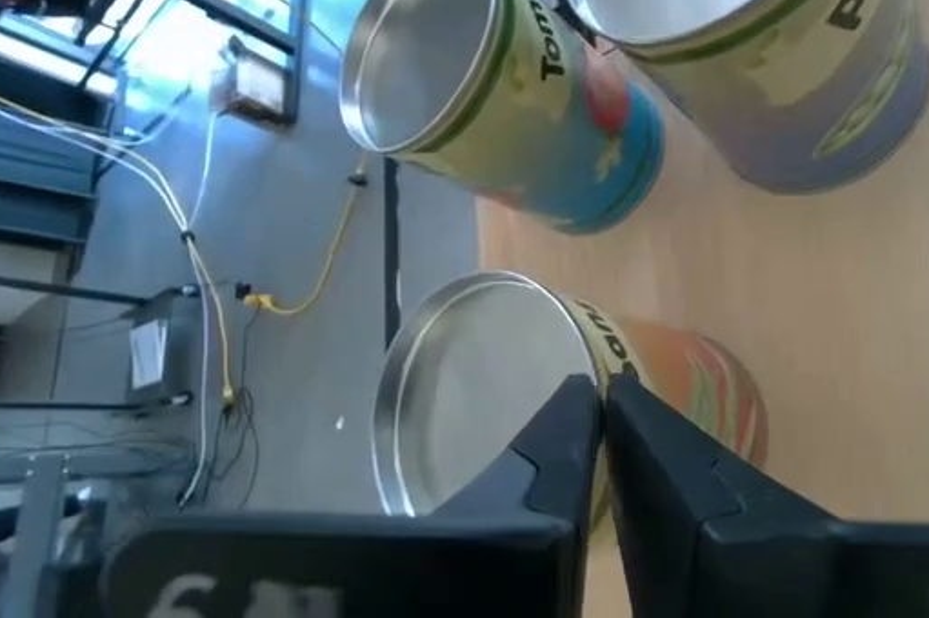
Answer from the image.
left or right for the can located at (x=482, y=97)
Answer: Left
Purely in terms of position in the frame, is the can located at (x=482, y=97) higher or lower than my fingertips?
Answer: Higher
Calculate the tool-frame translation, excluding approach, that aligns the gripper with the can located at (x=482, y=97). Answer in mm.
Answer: 26 millimetres left; 52 millimetres up
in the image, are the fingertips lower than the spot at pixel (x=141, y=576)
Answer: No
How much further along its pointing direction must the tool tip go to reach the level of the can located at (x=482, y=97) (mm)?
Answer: Roughly 66 millimetres
